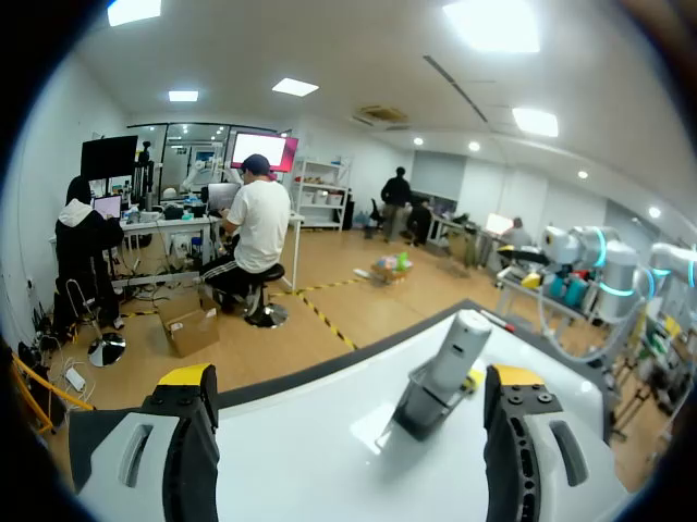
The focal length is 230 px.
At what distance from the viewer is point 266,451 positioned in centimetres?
20.8

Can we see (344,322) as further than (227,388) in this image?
Yes

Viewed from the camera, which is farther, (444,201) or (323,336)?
(444,201)

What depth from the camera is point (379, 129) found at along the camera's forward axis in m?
4.498

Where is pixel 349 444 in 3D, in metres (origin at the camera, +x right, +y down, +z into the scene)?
(-0.007, 0.237, 0.247)

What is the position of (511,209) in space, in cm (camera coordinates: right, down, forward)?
(327.5, -125.5, 389.3)

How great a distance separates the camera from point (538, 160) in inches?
113.78

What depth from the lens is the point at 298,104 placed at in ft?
11.555

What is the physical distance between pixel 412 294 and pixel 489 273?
8.617ft

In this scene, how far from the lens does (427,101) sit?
260.0 cm

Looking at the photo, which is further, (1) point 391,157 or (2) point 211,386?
(1) point 391,157

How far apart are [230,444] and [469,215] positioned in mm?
5416

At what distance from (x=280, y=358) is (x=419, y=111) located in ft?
12.885

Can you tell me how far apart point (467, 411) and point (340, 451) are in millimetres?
234

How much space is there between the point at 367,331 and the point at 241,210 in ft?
4.304

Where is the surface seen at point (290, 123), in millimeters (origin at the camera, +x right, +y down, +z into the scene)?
(-1435, -3280, 4286)

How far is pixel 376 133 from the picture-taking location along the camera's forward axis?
4608mm

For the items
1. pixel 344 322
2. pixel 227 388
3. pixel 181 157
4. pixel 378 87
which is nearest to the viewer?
pixel 227 388

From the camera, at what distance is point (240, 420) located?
9.48 inches

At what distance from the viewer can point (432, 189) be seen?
5227 millimetres

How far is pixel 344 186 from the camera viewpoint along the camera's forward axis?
16.434 ft

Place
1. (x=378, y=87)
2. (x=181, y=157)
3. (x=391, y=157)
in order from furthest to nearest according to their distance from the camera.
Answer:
(x=391, y=157) → (x=181, y=157) → (x=378, y=87)

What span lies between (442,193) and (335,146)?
272.3cm
